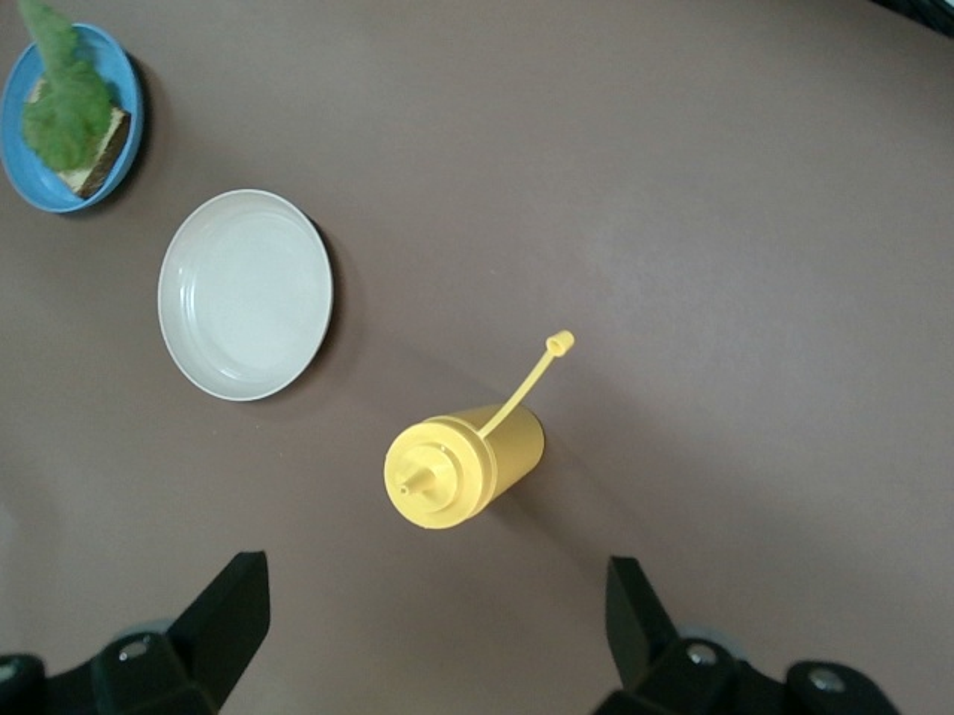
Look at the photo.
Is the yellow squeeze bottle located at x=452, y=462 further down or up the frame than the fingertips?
Up.
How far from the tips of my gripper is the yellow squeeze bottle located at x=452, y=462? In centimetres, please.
Approximately 15.2 centimetres.
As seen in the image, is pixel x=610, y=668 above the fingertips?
No.
